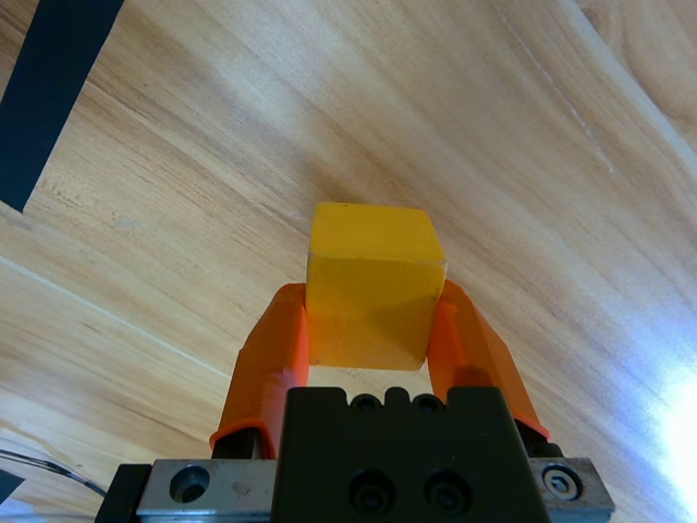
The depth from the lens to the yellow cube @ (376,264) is 11.9 cm.
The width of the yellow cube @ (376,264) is 3.9 cm.
